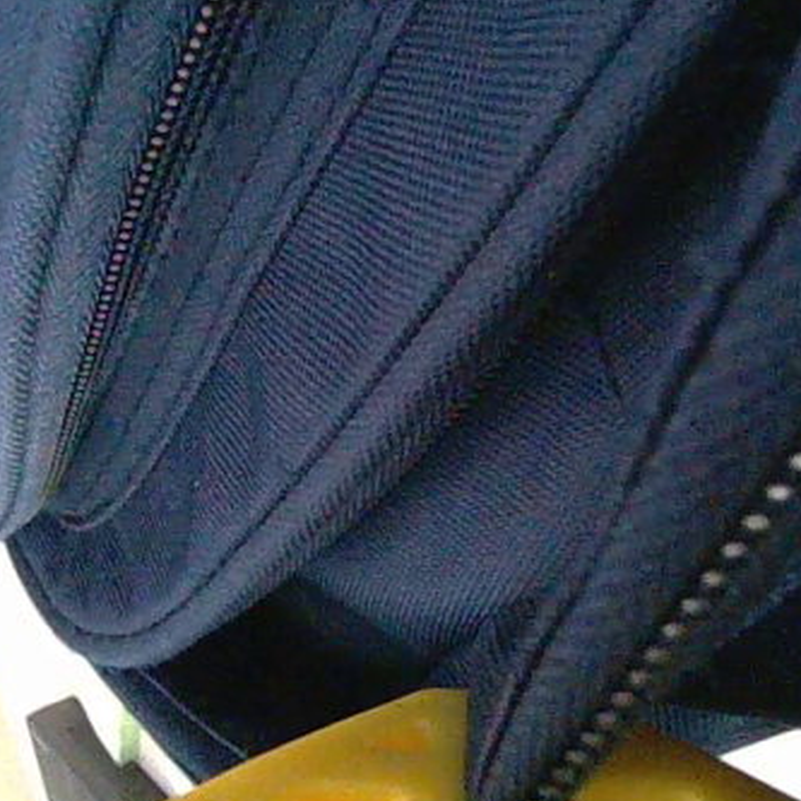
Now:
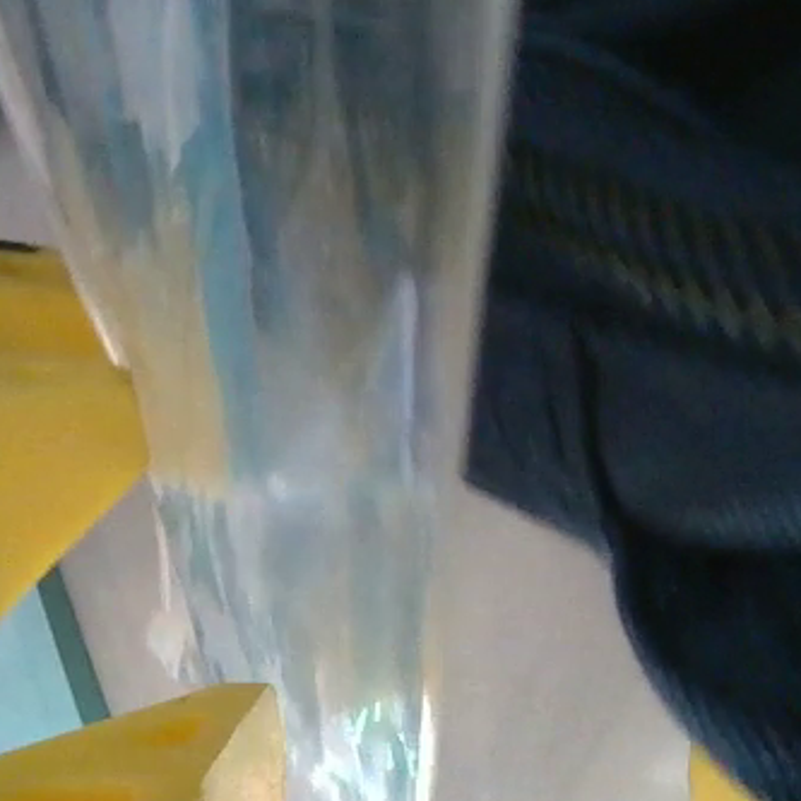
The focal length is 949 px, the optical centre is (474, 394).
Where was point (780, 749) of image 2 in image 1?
on the gripper
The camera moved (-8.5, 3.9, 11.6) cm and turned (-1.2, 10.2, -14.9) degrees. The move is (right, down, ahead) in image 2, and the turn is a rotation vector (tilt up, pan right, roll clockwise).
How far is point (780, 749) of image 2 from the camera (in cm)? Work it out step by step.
Same point in image 1: it moves with the camera, so can't triangulate
Depth by eye ~ 7.5 cm
